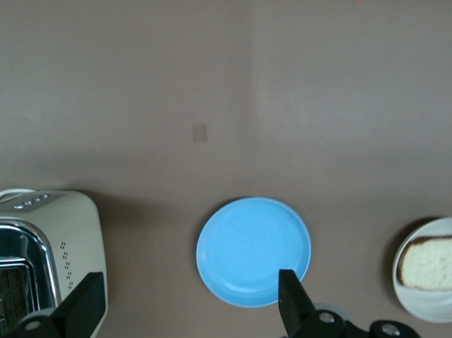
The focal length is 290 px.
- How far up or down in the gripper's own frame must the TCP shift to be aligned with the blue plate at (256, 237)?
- The gripper should go 9.6 centimetres down.
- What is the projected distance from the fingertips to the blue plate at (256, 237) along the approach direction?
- Close to 34.7 centimetres.
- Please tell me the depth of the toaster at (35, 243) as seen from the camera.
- 32.4 centimetres, roughly.
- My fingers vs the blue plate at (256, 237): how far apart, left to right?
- Should be 8.7 centimetres to the right.
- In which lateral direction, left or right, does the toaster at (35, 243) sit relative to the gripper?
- The toaster at (35, 243)? left.
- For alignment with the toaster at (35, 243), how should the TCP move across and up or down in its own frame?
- Go 18.6 centimetres to the left and 3.9 centimetres down.
